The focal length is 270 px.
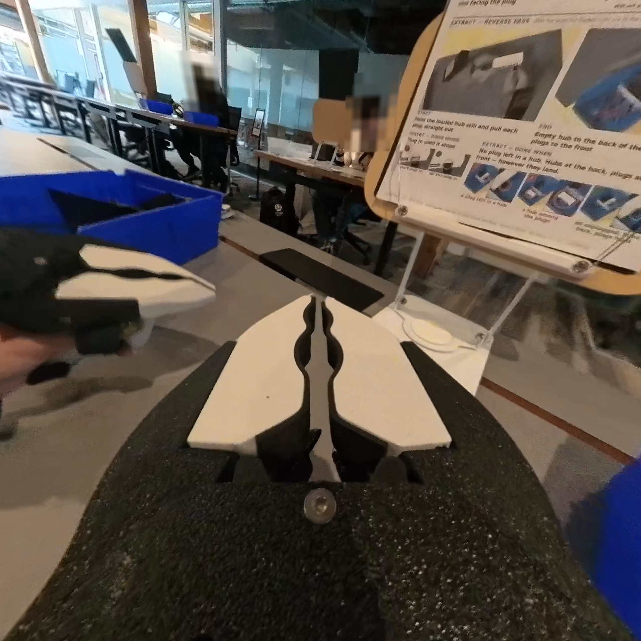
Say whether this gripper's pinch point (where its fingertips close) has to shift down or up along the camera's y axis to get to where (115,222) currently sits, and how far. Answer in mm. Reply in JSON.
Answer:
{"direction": "up", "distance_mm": 102}

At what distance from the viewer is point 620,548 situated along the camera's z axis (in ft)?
0.612

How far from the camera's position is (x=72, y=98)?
3.704 metres

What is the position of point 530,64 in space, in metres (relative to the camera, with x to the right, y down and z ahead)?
(0.215, -0.262, 0.275)

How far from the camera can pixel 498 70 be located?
288 millimetres

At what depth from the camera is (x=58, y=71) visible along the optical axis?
183.19 inches

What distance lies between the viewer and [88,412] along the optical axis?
22.5 cm

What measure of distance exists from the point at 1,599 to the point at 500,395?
441 mm

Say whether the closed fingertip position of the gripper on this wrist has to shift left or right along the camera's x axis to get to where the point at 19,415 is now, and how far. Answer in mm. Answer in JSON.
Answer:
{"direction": "left", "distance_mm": 239}

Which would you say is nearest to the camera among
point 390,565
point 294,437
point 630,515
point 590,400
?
point 390,565

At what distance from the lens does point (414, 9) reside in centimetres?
306.7

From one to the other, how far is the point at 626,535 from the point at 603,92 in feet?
1.226

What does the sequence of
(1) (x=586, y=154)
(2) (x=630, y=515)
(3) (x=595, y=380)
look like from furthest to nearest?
(3) (x=595, y=380)
(1) (x=586, y=154)
(2) (x=630, y=515)

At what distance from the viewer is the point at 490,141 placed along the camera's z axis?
0.980ft

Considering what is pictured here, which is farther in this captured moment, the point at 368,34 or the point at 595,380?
the point at 368,34

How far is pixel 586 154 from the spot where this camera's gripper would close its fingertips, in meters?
0.324

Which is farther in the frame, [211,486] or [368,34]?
[368,34]

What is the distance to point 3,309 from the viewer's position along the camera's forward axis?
0.461 ft

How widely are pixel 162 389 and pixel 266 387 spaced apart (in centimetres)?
23.0

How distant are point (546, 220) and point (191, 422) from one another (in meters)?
0.369

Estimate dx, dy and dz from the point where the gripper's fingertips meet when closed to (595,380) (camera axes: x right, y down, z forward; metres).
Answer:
(0.413, 0.101, 0.261)

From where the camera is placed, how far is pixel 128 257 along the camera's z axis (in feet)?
0.661

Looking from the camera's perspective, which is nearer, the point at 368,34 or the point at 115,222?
the point at 115,222

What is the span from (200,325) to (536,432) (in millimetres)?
412

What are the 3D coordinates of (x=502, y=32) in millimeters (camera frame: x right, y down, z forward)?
(192, -303, 283)

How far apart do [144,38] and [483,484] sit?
5883 mm

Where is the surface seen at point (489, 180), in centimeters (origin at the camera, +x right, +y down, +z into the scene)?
(19.1, -15.8, 30.3)
